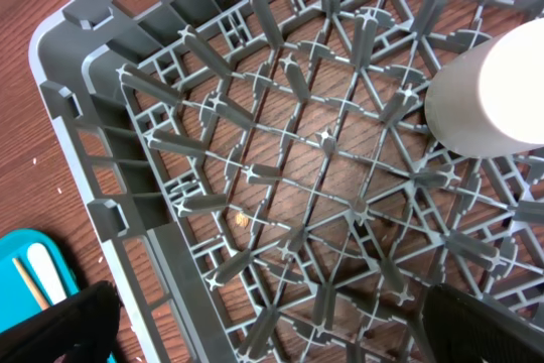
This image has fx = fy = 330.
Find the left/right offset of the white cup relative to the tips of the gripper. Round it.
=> Right: 5 inches.
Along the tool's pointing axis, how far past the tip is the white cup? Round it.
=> 4 inches.
